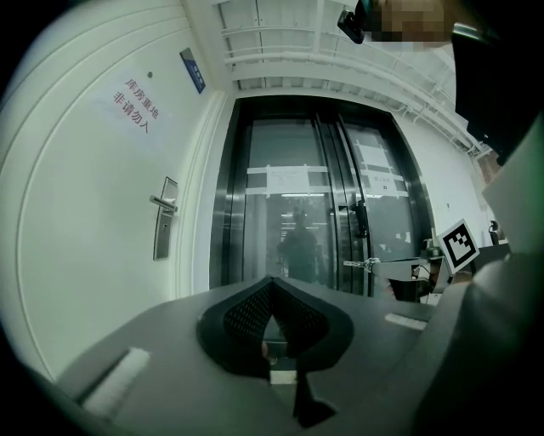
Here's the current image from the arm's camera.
Input: Distance of the point at (290, 180) from the lens, in cm? Format: JSON
Output: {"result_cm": 93.7}
Input: Compute the depth of the point at (351, 151) in camera coordinates. Report lengths in cm. Format: JSON
Output: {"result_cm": 87.9}
Input: Distance of the point at (216, 193) from camera < 130 centimeters? Format: JSON
Output: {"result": true}
Input: Tell me if the point at (263, 129) is nearer to the camera than 200 centimeters. Format: JSON
Output: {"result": true}
Input: What is the direct line distance between the point at (351, 151) and the point at (293, 306), in cm? Format: JSON
Output: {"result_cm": 118.5}
Input: Find the distance between the point at (293, 306) and the camera. Report lengths in cm. Format: JSON
Output: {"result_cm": 7.5}
Input: Less than 50 centimeters from the camera: is that where the point at (308, 197) is? Format: JSON
Output: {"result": false}
